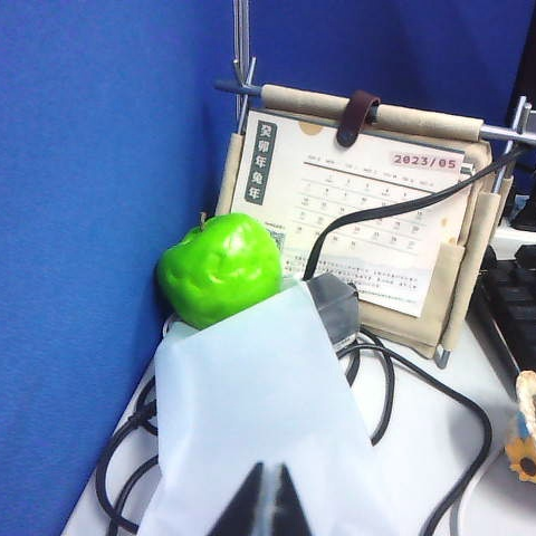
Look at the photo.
After turning the image 90 degrees counterclockwise, is the green apple above or below the calendar?
A: above
B: below
=> B: below
With a barrier placed midway between the calendar and the green apple, which side of it in the image, left or right, would the arm reach to grab the calendar?
A: right
B: left
=> A: right
